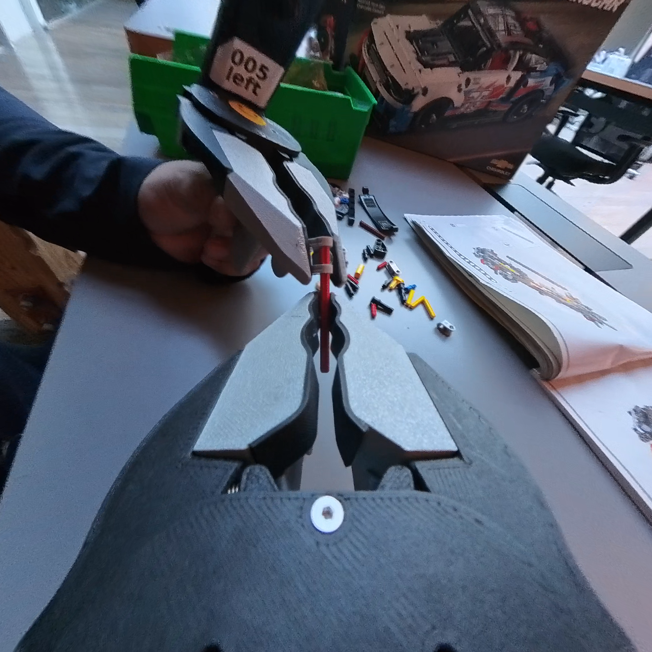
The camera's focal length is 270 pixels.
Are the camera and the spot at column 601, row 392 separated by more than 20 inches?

No.

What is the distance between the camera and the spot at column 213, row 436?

2.6 inches.

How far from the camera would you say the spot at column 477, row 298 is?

11.4 inches.

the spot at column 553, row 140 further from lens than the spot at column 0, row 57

No.

